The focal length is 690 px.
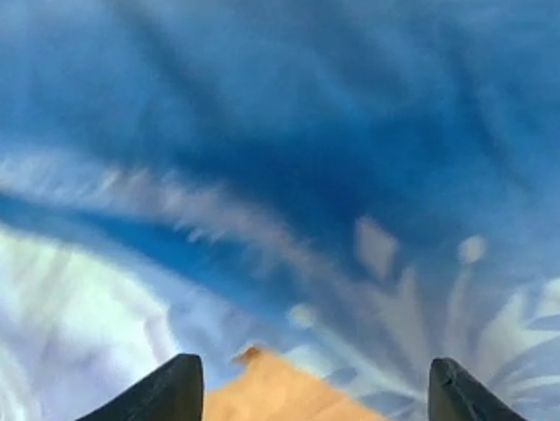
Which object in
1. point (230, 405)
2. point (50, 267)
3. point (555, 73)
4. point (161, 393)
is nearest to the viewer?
point (161, 393)

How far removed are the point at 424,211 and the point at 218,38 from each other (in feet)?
0.34

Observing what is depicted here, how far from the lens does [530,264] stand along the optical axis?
10.63 inches

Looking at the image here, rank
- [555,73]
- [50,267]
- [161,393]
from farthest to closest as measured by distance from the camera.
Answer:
[50,267] → [555,73] → [161,393]

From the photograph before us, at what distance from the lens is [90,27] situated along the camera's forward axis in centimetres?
25.7

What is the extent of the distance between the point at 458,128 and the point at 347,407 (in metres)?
0.15

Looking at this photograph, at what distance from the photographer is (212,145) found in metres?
0.27

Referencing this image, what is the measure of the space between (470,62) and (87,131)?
14.6cm

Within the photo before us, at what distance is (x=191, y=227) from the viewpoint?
0.899ft

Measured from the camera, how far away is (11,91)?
26.7 cm

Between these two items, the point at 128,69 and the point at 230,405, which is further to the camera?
the point at 230,405

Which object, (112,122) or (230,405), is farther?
(230,405)

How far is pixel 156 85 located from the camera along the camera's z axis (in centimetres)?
26.3

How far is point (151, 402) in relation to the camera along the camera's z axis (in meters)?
0.11

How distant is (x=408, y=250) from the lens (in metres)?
0.28

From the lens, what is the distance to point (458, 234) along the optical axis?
0.28 metres

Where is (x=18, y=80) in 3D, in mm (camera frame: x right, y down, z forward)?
(-95, -46, 265)

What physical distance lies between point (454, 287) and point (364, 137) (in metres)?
0.07

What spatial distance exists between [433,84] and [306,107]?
49mm

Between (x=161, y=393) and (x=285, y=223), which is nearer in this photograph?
(x=161, y=393)

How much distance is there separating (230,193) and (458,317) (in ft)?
0.35

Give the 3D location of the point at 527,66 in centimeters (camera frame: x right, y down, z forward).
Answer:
(9.2, -5.3, 25.5)

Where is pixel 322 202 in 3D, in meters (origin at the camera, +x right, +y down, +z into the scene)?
(0.017, -0.003, 0.278)
